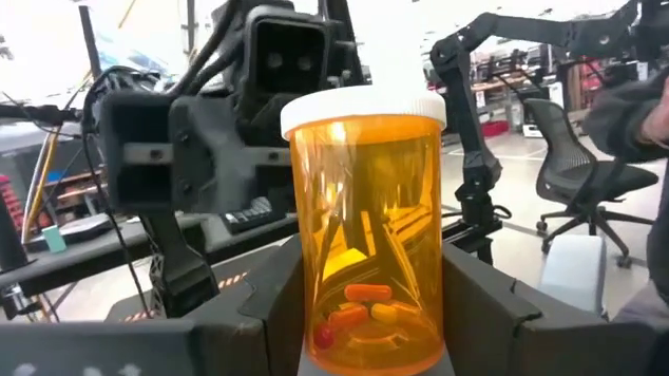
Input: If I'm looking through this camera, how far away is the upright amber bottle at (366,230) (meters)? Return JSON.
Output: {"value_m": 0.079}
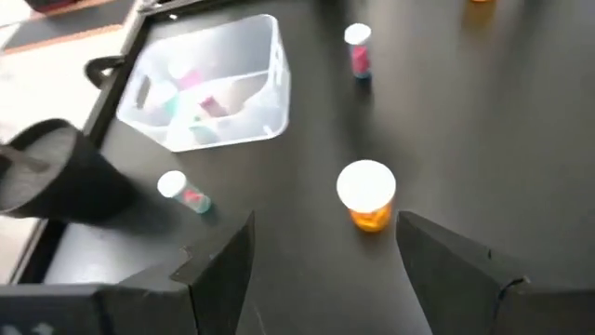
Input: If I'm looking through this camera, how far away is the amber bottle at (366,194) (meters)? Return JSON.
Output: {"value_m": 0.241}
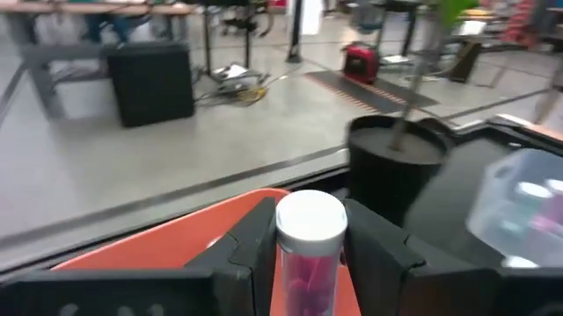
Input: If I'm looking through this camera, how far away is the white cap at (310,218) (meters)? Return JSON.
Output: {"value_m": 0.099}
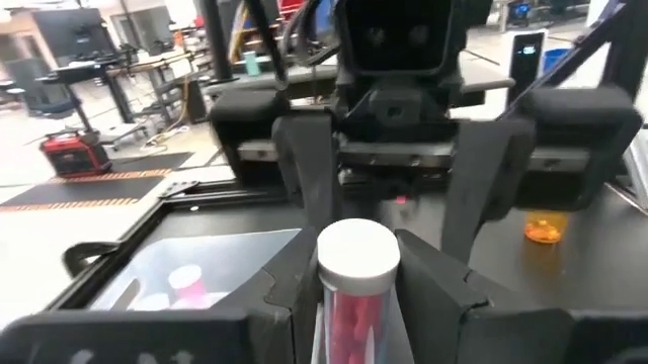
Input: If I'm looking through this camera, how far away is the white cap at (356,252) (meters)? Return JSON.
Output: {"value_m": 0.099}
